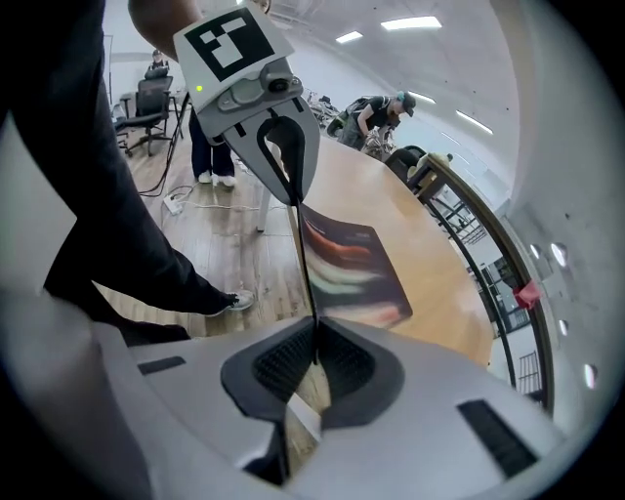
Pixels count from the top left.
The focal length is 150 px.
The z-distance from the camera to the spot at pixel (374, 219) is 15.9 in.
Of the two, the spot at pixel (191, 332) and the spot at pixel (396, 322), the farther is the spot at pixel (191, 332).
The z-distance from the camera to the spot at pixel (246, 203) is 48.2 in.
